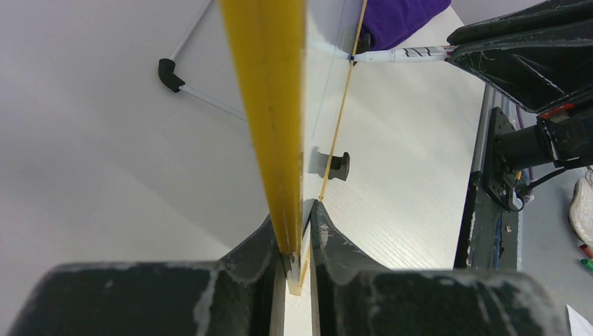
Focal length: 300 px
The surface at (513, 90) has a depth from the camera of 214 millimetres.
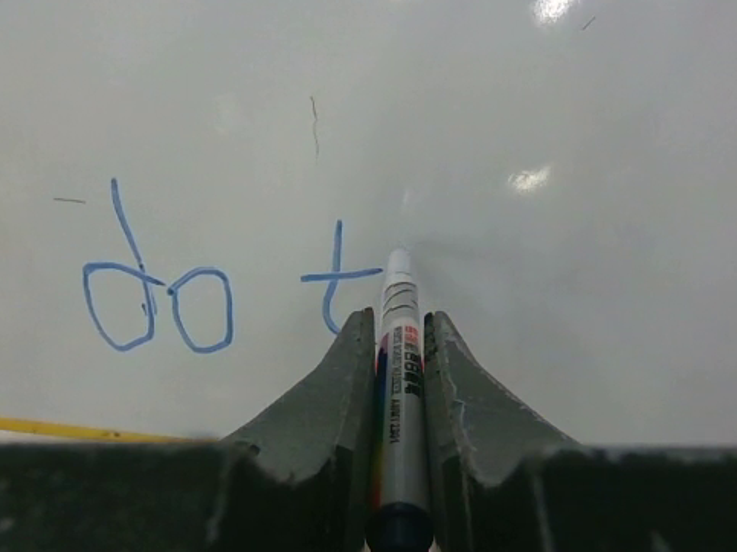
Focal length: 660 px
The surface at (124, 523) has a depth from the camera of 33 millimetres.
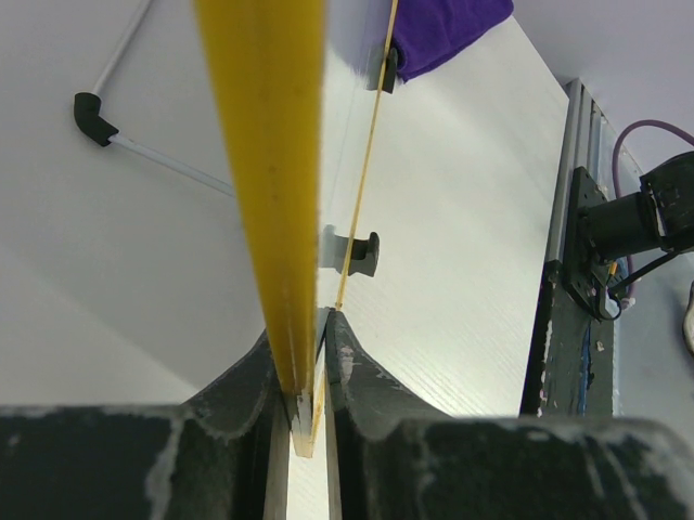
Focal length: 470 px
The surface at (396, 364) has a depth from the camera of 296 millimetres.
